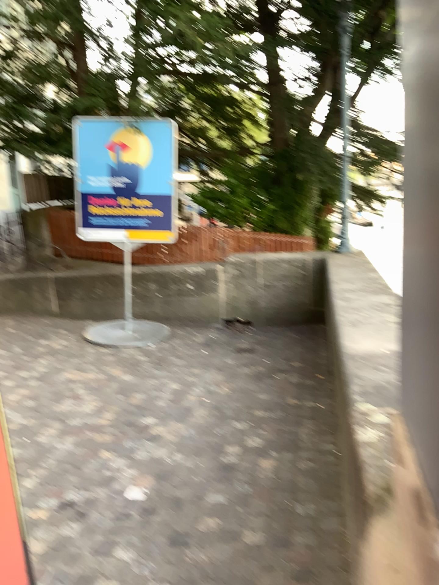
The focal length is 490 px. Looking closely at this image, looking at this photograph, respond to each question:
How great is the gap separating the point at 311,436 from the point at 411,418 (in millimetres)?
2102

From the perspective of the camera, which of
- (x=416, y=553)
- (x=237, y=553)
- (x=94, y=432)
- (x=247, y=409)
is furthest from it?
(x=247, y=409)

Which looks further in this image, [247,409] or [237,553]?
[247,409]

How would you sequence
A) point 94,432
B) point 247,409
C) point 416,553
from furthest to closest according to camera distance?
1. point 247,409
2. point 94,432
3. point 416,553

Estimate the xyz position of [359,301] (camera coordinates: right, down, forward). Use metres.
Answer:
(0.90, 0.07, 3.20)

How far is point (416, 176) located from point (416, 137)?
0.07 meters

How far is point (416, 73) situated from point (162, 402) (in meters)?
3.10

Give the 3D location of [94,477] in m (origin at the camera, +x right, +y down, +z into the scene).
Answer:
(-0.67, 0.99, 2.61)

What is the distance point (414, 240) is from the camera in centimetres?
85

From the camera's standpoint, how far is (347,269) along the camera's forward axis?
4.39 m

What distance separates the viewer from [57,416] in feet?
11.2

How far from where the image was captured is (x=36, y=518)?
228 cm

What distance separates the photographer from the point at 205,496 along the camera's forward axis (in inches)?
94.7

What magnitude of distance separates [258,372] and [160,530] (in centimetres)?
211

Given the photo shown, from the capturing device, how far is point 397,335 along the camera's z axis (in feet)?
8.07

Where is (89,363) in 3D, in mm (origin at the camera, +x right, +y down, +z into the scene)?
(-1224, 677, 4574)

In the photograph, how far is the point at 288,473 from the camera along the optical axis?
2.55 m

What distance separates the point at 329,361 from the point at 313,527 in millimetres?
2362

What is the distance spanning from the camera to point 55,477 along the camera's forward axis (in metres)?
2.62

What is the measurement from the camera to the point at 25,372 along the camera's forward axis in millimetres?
4336

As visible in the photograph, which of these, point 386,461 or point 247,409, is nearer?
point 386,461

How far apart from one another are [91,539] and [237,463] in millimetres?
868
